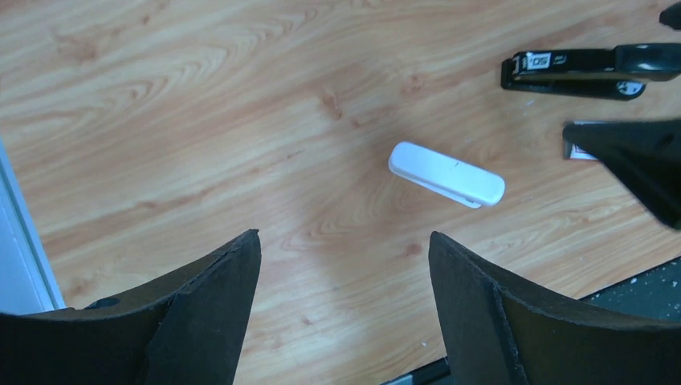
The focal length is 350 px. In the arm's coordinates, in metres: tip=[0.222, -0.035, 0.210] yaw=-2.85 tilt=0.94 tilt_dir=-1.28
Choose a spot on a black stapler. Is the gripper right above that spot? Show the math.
Black stapler: pixel (604, 74)
Going straight down, the gripper lands at: (342, 223)
Error right in the image ~ 0.240 m
Error up in the image ~ 0.141 m
Image right, in the arm's axes = (cos(yaw), sin(yaw)) = (cos(-2.85), sin(-2.85)) = (-0.958, -0.287)
Image up, in the arm's axes = (-sin(yaw), cos(yaw)) = (0.287, -0.958)
Move = error right * image right + error up * image up = 0.240 * (-0.958, -0.287) + 0.141 * (0.287, -0.958) = (-0.189, -0.204) m
Goal = tip + move = (0.222, -0.035) + (-0.189, -0.204) = (0.033, -0.239) m
Distance to move = sqrt((-0.189)**2 + (-0.204)**2) = 0.278 m
Lined up (within 0.02 m)? 0.278 >= 0.02, so no
